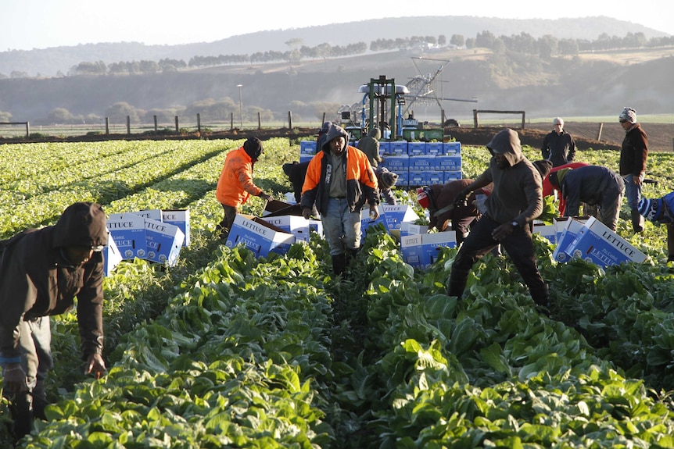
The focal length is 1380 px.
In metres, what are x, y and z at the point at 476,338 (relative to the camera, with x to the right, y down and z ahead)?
(1.01, 0.82, 9.93)

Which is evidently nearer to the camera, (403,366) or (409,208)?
(403,366)

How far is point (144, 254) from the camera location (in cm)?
1530

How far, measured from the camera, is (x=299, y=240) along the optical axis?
15969 millimetres

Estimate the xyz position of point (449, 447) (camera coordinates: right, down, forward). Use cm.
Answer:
(52, 104, 643)

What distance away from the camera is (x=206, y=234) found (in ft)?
61.0

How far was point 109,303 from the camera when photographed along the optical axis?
12047 mm

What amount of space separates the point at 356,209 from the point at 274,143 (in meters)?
43.4

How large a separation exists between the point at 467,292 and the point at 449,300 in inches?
32.3

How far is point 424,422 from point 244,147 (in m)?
10.9

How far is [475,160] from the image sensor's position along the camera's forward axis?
45219mm

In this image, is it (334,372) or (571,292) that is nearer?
(334,372)

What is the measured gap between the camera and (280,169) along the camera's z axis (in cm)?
3878

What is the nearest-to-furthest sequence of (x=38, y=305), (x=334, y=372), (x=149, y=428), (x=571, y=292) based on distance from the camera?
(x=149, y=428), (x=38, y=305), (x=334, y=372), (x=571, y=292)

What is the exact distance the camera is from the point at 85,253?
299 inches

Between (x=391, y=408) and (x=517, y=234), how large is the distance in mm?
3476

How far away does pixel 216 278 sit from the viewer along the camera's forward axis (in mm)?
12500

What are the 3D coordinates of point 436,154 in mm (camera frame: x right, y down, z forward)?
(2323, -1640, 32094)

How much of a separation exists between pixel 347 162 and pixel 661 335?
5.49m

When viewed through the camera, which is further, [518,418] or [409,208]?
[409,208]

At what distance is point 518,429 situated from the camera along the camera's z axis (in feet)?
21.2

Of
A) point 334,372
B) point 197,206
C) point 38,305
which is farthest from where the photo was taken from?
point 197,206

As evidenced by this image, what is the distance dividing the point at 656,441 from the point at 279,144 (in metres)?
52.7
